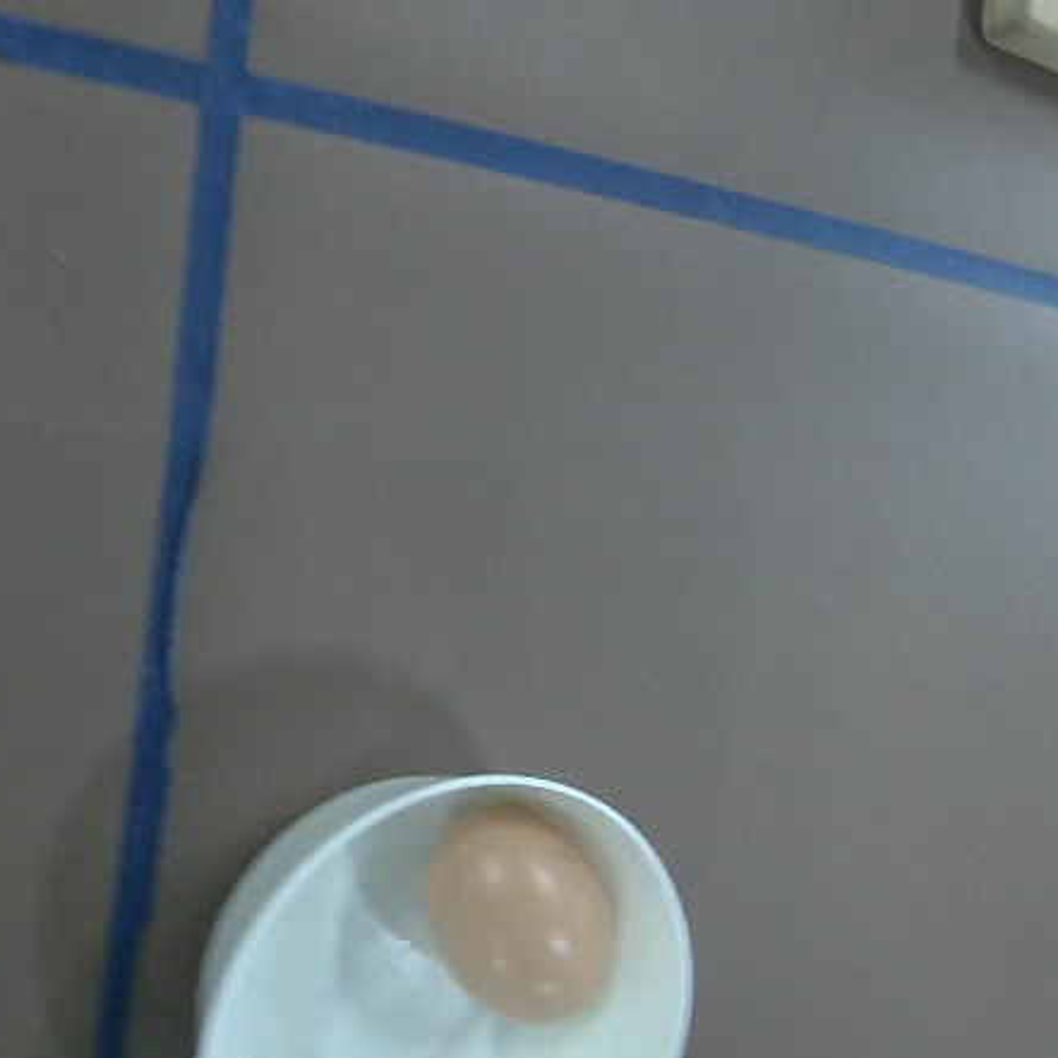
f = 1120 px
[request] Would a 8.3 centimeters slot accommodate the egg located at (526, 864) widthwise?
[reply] Yes.
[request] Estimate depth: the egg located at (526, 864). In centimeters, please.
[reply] 28.3 centimeters.
